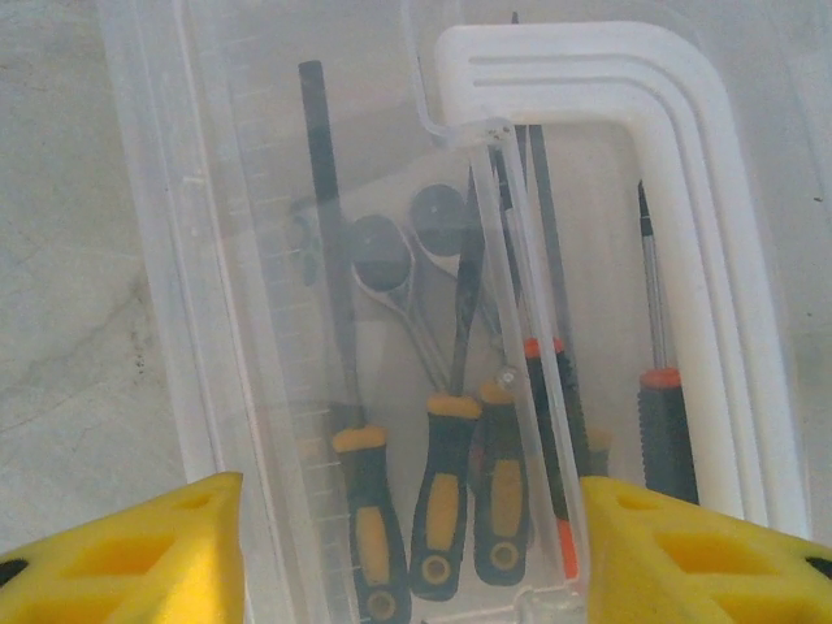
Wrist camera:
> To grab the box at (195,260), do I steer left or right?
left
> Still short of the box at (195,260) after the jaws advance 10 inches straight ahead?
no
